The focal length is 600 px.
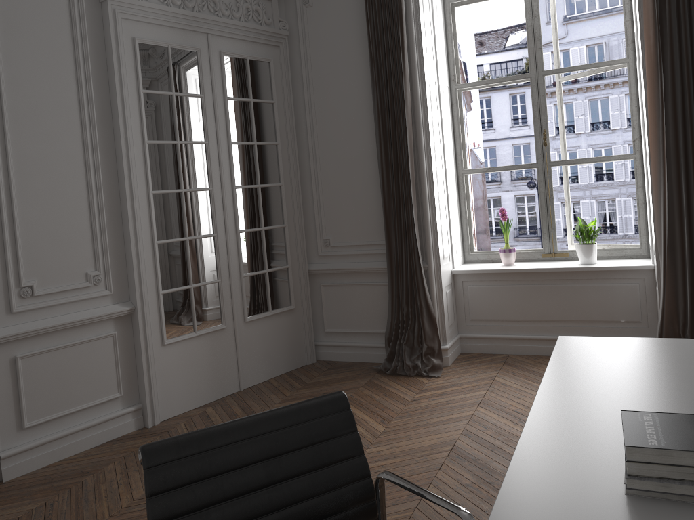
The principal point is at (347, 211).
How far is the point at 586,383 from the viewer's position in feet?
5.98

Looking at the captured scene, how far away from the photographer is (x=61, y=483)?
314 cm

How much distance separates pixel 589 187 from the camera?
743cm

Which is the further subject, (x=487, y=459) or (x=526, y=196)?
(x=526, y=196)

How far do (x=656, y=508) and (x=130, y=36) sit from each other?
149 inches

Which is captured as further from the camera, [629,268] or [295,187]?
[295,187]

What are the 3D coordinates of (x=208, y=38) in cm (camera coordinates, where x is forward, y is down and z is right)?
(435, -125, -101)

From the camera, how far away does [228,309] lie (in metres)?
4.38

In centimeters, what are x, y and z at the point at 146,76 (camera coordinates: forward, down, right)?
(396, -89, -132)

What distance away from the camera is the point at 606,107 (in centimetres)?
728

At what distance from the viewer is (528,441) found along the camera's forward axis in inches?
57.3

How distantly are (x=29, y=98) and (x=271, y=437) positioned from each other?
2942 mm

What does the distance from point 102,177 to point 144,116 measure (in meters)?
0.49

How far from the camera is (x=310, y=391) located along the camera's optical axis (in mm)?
4291

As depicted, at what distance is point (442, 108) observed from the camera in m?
4.90

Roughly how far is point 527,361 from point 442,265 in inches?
37.7

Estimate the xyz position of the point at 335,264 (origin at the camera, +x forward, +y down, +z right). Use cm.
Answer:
(496, 44, -10)

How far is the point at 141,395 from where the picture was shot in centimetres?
386

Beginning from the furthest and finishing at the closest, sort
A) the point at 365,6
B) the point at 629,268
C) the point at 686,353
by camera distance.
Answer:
the point at 365,6 > the point at 629,268 > the point at 686,353

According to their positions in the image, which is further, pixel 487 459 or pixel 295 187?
pixel 295 187

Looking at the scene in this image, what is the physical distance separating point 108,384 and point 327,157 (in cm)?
236

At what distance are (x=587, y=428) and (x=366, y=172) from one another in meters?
3.45

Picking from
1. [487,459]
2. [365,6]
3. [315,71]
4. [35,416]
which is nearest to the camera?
[487,459]
